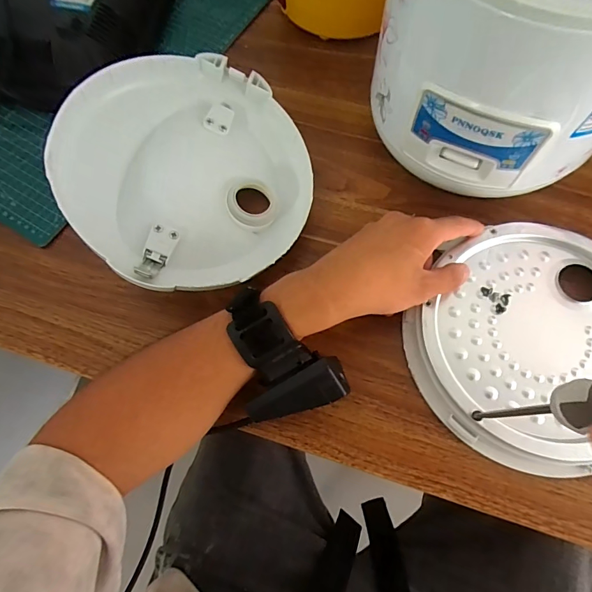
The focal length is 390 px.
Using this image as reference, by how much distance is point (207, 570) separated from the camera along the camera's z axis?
0.397m

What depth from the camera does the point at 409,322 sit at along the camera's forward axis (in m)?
0.316

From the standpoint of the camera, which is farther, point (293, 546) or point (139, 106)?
point (293, 546)

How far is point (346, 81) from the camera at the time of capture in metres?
0.419

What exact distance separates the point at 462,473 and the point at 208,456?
0.969ft

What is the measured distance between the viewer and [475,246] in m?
0.325

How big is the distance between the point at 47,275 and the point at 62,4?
27.9cm

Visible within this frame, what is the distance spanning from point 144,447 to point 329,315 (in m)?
0.148

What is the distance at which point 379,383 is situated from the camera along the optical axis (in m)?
0.306

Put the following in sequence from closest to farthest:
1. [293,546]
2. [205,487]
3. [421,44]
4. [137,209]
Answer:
[421,44], [137,209], [293,546], [205,487]

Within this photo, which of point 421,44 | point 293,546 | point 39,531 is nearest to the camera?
point 39,531

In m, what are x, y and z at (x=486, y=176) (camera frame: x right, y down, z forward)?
(0.151, -0.095, 0.305)

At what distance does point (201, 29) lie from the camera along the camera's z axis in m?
0.454

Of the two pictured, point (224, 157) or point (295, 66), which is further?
point (295, 66)

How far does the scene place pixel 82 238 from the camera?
274mm

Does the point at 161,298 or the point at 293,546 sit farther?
the point at 293,546

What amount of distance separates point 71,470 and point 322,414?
0.170 meters

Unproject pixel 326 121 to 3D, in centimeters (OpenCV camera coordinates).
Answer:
(3.2, -18.0, 39.7)

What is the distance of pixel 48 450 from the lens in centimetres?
24.5

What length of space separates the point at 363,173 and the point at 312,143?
0.198 feet

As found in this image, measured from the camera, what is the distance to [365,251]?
10.26 inches

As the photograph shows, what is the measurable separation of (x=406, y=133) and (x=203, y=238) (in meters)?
0.188

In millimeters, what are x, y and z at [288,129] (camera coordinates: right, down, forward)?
(-7, -155, 360)
